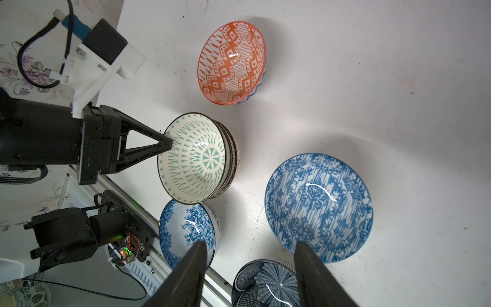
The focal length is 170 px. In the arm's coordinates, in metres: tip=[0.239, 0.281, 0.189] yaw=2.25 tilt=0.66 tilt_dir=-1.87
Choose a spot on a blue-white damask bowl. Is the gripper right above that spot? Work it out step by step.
Blue-white damask bowl: at (190, 224)
Where the gripper would land: (293, 198)
Error right in the picture ≈ -0.191 m
Error up in the picture ≈ -0.062 m
Picture right, in the arm's axes = (cos(yaw), sin(yaw)) = (cos(2.25), sin(2.25)) = (-0.628, 0.778)
Picture up, in the arm's axes = (-sin(yaw), cos(yaw)) = (-0.778, -0.628)
Move = error right × picture right + error up × picture up = -0.191 × (-0.628, 0.778) + (-0.062) × (-0.778, -0.628) = (0.168, -0.110) m
New position = tip + move = (0.239, 0.281) + (0.168, -0.110) = (0.407, 0.171) m
Distance to move = √(0.168² + (-0.110)²) = 0.201 m
Lined up (within 0.02 m)? 0.201 ≥ 0.02, so no
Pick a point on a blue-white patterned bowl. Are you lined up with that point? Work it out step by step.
Blue-white patterned bowl: at (317, 200)
Where the gripper would land: (293, 198)
Error right in the picture ≈ 0.033 m
Error up in the picture ≈ -0.002 m
Picture right, in the arm's axes = (cos(yaw), sin(yaw)) = (cos(2.25), sin(2.25)) = (-0.628, 0.778)
Picture up, in the arm's axes = (-sin(yaw), cos(yaw)) = (-0.778, -0.628)
Move = error right × picture right + error up × picture up = 0.033 × (-0.628, 0.778) + (-0.002) × (-0.778, -0.628) = (-0.019, 0.027) m
New position = tip + move = (0.239, 0.281) + (-0.019, 0.027) = (0.220, 0.308) m
Distance to move = √((-0.019)² + 0.027²) = 0.033 m
Lined up (within 0.02 m)? 0.033 ≥ 0.02, so no
